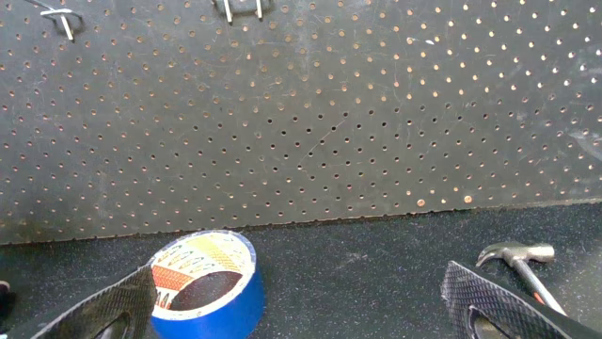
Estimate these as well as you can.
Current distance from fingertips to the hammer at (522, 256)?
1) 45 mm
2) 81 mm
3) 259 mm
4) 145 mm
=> 3)
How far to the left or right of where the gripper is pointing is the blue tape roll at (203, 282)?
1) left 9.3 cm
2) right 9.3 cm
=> 1)
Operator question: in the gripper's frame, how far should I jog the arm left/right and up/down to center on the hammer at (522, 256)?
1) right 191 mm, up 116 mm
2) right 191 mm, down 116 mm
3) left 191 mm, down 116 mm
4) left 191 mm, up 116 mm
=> 2)
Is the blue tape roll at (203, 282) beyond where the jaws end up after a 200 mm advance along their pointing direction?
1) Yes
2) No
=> 2)
